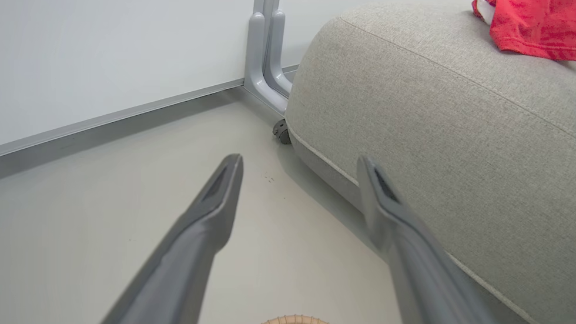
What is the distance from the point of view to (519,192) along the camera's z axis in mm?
317

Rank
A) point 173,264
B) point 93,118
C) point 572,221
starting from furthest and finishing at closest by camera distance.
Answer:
point 93,118 → point 572,221 → point 173,264

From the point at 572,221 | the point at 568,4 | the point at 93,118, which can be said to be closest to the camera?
the point at 572,221

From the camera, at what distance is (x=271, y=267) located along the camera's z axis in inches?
18.49

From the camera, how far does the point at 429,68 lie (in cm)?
36.8

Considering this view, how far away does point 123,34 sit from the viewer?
1.646ft

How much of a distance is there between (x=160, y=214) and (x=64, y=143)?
0.279 m

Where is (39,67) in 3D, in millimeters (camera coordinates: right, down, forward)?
(-394, -150, 443)

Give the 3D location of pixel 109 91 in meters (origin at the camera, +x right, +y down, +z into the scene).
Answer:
(-0.340, -0.135, 0.544)

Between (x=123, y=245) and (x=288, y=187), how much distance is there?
1.057 feet

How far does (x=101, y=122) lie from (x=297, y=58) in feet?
1.806

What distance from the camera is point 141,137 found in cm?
63.5

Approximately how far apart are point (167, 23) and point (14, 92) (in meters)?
0.276

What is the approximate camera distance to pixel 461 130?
0.344 meters

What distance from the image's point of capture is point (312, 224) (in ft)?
1.814

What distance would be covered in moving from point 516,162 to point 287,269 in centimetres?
35.6

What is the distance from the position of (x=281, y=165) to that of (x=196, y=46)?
1.038 feet

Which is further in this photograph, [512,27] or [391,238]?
[512,27]

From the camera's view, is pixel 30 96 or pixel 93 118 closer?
pixel 30 96

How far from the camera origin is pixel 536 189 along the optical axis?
1.004 feet

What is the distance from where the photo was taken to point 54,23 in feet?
1.393

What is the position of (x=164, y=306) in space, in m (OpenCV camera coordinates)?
(-0.027, 0.032, 0.062)

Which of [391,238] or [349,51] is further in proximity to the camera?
[349,51]
